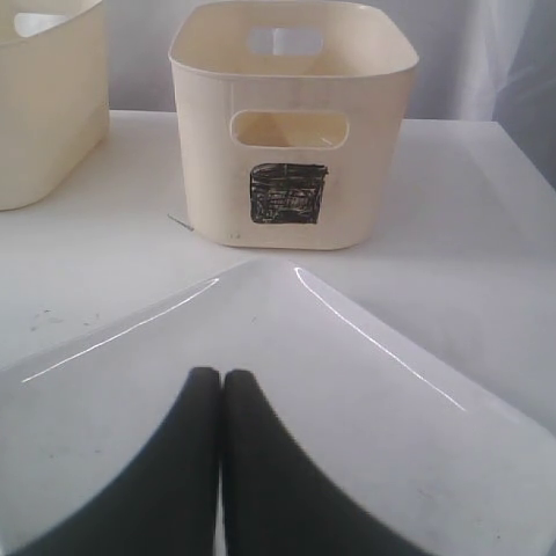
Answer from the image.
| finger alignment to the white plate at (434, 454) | 11.5 cm to the right; 13.4 cm down |
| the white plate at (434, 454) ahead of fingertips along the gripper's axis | 14.4 cm |
